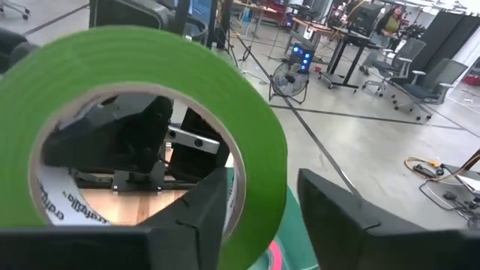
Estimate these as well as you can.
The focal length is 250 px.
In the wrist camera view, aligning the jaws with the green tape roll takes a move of 5.8 centimetres to the left and 5.2 centimetres up.
